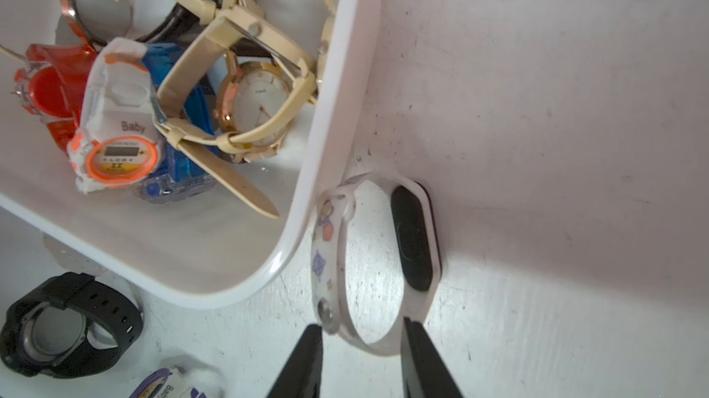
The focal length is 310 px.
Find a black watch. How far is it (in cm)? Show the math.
Pixel: (43, 335)
Edges: (68, 377), (73, 273)
Apparent span = sqrt((73 - 68)**2 + (377 - 273)**2) = 104 px
Real span ~ 6.5 cm
Distance = focal length * real span / apparent span = 310 * 6.5 / 104 = 19.4 cm
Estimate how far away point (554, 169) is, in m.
0.13
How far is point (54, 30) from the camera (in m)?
0.21
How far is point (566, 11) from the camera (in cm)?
12.8
